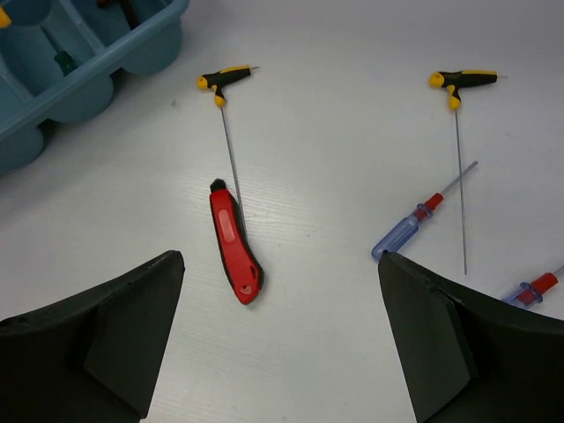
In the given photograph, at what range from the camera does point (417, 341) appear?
0.11 metres

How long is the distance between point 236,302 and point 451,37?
1.435 ft

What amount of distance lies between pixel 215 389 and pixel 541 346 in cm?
37.5

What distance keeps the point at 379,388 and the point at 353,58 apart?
1.322 ft

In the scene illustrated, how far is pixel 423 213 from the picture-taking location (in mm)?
379

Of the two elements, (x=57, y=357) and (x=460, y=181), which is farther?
(x=460, y=181)

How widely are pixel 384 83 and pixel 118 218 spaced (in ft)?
1.28

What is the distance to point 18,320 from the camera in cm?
7.6

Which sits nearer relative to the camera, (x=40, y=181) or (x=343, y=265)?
(x=343, y=265)

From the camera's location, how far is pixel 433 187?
398mm

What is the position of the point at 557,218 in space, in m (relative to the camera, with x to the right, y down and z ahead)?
(0.298, 0.010, 0.367)

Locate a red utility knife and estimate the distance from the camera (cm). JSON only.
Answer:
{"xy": [235, 243], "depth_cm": 39.6}

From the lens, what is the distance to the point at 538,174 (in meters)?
0.38

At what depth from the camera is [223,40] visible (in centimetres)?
51.4

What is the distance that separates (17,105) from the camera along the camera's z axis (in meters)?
0.50

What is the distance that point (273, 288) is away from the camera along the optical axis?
1.289 feet

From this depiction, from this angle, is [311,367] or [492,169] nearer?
[311,367]

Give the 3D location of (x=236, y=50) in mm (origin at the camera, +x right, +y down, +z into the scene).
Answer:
(-62, -233, 504)
